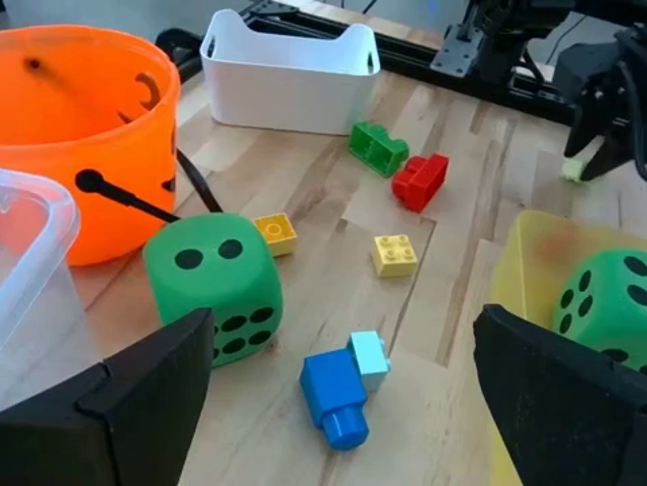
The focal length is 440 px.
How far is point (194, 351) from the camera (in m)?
0.091
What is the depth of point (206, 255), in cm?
28.0
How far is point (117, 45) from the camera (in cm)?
36.2
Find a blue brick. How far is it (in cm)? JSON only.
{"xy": [334, 396], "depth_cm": 27.8}
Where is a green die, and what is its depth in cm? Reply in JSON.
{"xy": [209, 262], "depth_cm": 27.7}
